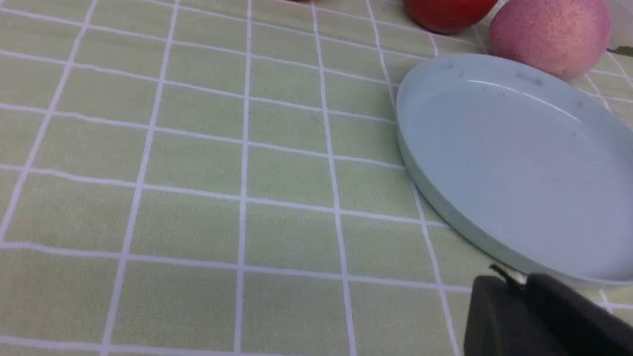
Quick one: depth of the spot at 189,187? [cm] 24.5 centimetres
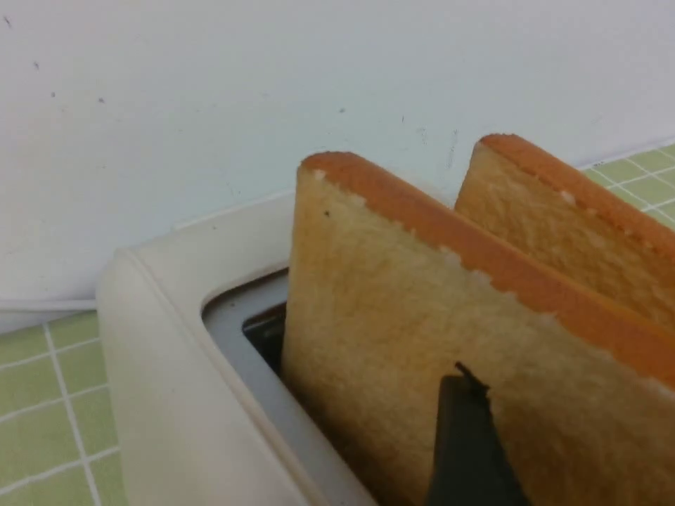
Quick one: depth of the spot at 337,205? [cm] 13.5 centimetres
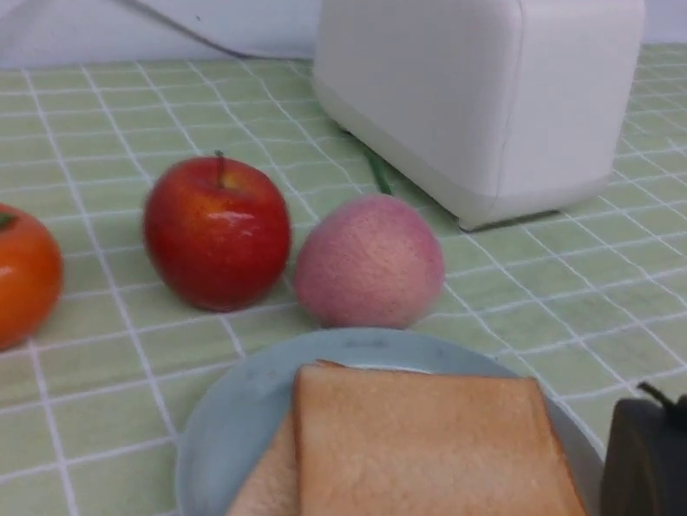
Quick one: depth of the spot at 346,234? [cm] 39.7 centimetres
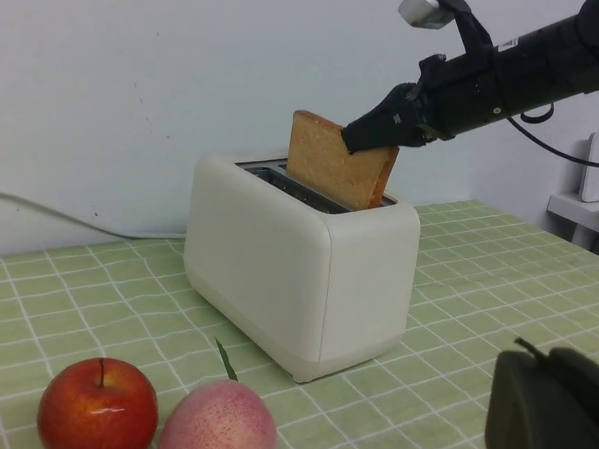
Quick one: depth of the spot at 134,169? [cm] 79.1 centimetres
